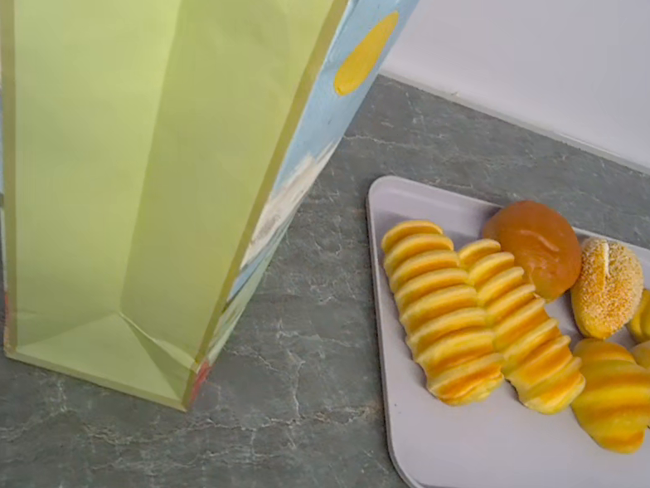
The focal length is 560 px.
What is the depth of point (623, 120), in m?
0.705
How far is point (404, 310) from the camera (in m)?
0.439
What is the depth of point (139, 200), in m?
0.242
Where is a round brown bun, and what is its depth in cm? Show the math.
Position in the image: (526, 226)
Edges: (504, 207), (575, 281)
Apparent span = √((575 - 504)² + (281 - 207)²) = 103 px
True span ≈ 8.7 cm
Distance from the camera = focal length · true span / apparent span = 560 · 8.7 / 103 = 47.3 cm
